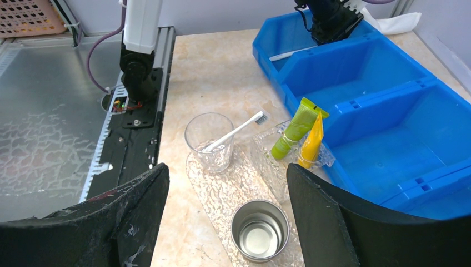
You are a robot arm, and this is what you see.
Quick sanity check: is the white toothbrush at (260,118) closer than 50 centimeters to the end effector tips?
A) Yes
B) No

A

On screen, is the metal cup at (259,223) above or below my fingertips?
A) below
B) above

A

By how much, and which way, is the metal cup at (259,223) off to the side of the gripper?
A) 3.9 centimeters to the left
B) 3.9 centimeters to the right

B

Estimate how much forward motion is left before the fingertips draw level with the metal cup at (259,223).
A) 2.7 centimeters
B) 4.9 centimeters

B

